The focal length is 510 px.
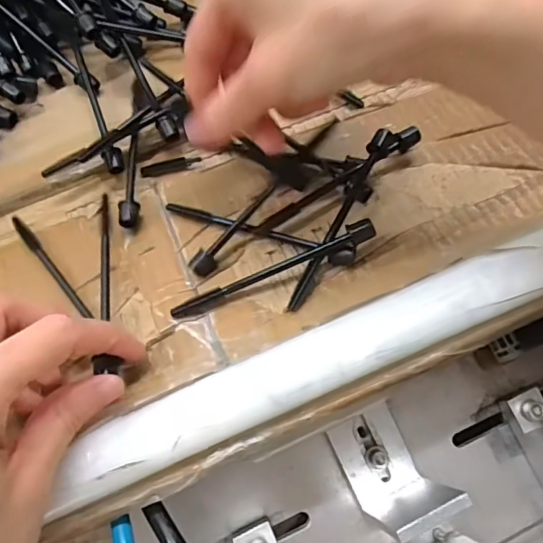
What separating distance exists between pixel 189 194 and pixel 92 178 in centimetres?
5.9

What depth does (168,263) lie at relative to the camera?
0.831 ft

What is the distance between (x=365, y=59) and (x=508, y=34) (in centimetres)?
4.3

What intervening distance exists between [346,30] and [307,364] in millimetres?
124

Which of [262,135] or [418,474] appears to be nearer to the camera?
[262,135]

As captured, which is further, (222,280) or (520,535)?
(520,535)

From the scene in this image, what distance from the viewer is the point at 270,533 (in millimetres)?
259

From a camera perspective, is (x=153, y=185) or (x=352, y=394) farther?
(x=153, y=185)

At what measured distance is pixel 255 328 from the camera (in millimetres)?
230

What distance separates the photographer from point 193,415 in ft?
0.656

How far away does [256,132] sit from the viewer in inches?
8.84

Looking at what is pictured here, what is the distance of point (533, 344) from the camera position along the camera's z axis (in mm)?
283

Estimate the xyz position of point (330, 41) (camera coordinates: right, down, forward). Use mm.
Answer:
(19, -75, 165)

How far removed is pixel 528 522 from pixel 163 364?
0.730 feet

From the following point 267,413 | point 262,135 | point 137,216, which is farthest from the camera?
point 137,216

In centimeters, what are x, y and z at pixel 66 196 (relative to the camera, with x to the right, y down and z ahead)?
(-11.3, -4.1, 28.0)

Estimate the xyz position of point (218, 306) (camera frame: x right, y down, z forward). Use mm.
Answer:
(-25, 16, 240)

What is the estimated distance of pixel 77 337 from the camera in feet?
0.611

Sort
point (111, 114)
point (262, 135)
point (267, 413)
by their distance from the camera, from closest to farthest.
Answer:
point (267, 413) < point (262, 135) < point (111, 114)

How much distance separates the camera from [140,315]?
24.0 centimetres

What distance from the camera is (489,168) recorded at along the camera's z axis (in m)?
0.265

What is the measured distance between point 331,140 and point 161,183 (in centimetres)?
9.6

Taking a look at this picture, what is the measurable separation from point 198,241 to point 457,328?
130 millimetres
